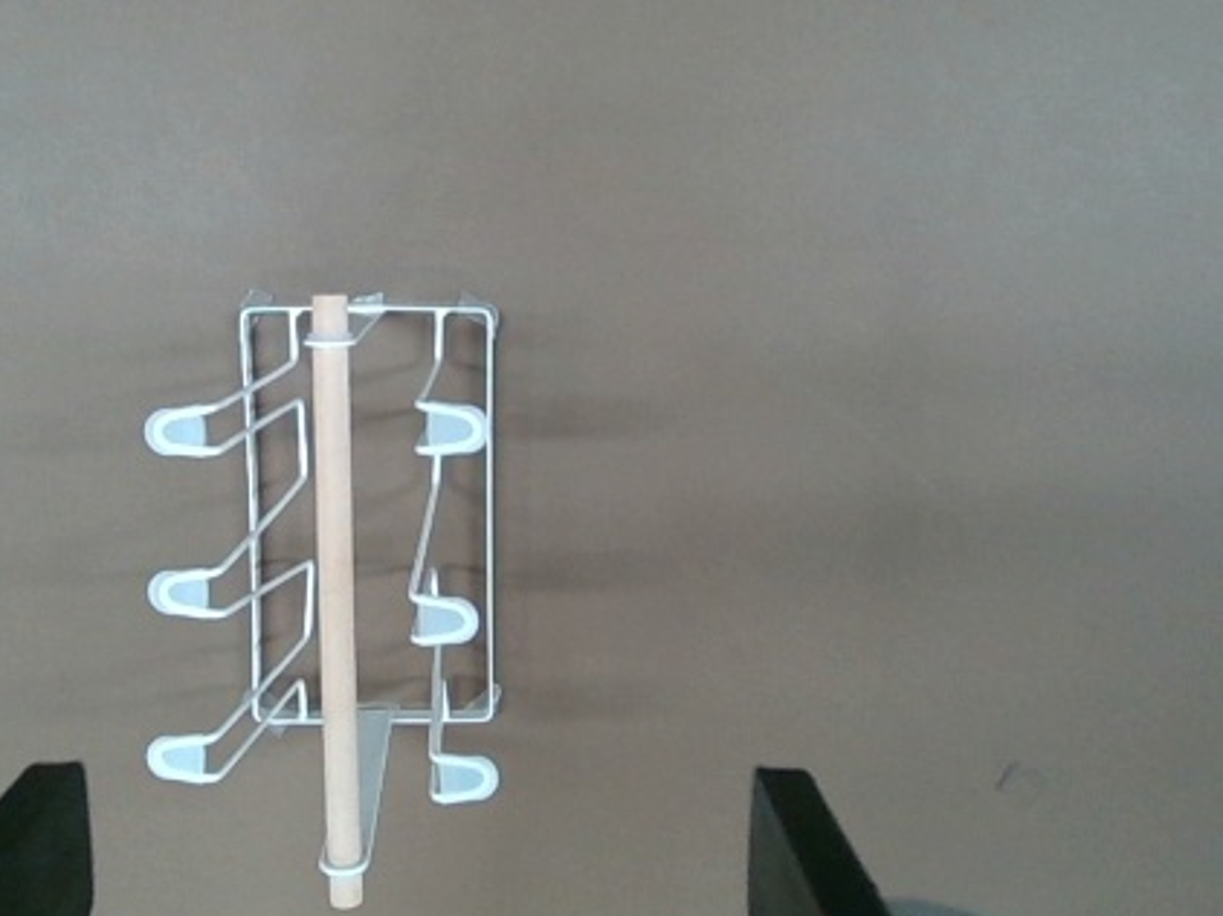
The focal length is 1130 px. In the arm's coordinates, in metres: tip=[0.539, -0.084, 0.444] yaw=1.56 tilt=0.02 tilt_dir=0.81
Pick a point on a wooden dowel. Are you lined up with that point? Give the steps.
Wooden dowel: at (328, 308)
Where the gripper would land: (461, 442)
Gap right in the picture ~ -0.046 m
Gap up in the picture ~ 0.076 m
Picture right, in the arm's axes = (cos(yaw), sin(yaw)) = (cos(1.56), sin(1.56)) = (0.011, 1.000)
Picture up, in the arm's axes = (-sin(yaw), cos(yaw)) = (-1.000, 0.011)
Move = gap right * picture right + gap up * picture up = -0.046 * (0.011, 1.000) + 0.076 * (-1.000, 0.011) = (-0.077, -0.045) m
Target = tip + move = (0.539, -0.084) + (-0.077, -0.045) = (0.462, -0.129) m
Length of the move = sqrt((-0.077)**2 + (-0.045)**2) = 0.089 m
Lined up (within 0.02 m)? 0.089 >= 0.02, so no
